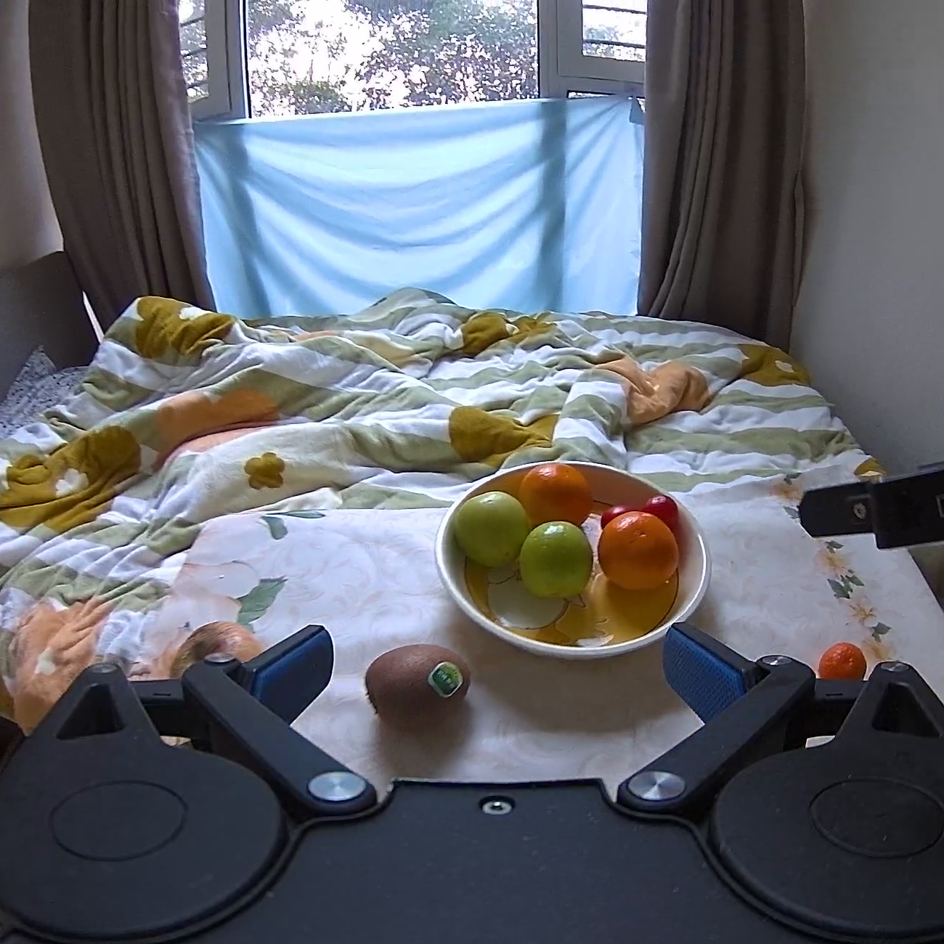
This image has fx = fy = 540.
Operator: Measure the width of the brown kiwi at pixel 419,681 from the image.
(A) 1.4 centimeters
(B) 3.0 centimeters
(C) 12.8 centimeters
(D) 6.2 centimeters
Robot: (D)
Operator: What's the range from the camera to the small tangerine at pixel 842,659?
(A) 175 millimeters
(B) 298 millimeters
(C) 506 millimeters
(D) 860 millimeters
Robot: (B)
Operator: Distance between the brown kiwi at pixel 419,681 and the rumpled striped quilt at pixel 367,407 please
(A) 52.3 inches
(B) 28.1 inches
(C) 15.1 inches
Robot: (B)
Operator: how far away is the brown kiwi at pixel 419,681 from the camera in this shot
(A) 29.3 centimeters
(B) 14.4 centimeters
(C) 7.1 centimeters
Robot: (A)
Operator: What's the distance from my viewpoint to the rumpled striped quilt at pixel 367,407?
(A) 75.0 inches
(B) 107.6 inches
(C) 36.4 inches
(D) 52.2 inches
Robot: (C)
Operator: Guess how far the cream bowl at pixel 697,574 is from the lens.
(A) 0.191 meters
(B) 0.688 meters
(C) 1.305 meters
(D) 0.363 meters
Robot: (D)
